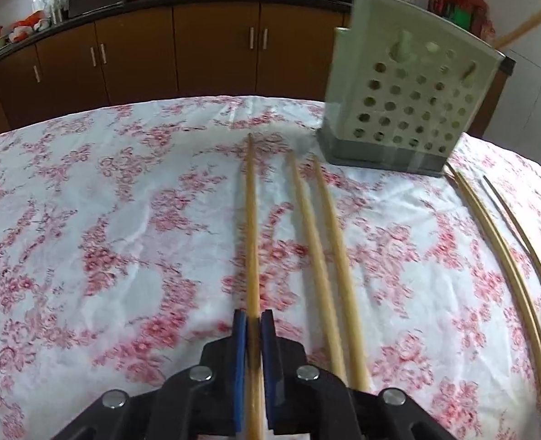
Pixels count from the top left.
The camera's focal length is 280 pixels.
- From where this photo was taken, how far away is the spot at (252, 61)?
A. 557 millimeters
B. 2375 millimeters
C. 270 millimeters
D. 1150 millimeters
- D
- Is the spot at (260, 71) nearer to the camera than the spot at (308, 275), or the other way round?
A. the spot at (308, 275)
B. the spot at (260, 71)
- A
- Which one is closer to the lens, the spot at (375, 59) or the spot at (455, 184), in this image?
A. the spot at (375, 59)
B. the spot at (455, 184)
- A
- which is nearer, the spot at (205, 143) or the spot at (295, 57)
A. the spot at (295, 57)
B. the spot at (205, 143)
- B
